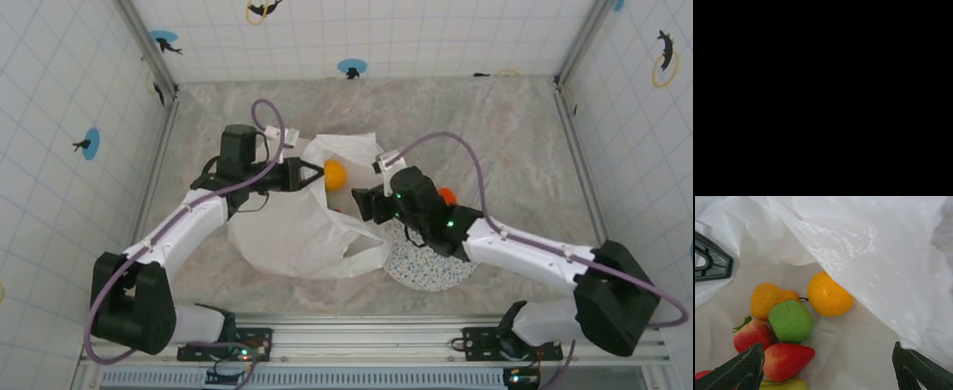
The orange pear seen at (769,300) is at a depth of 26 centimeters.
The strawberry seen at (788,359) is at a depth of 20 centimeters.
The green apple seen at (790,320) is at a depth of 23 centimeters.
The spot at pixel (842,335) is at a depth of 26 centimeters.
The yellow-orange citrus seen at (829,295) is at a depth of 23 centimeters.
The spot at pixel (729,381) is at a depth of 6 centimeters.
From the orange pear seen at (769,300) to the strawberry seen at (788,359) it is 10 centimeters.
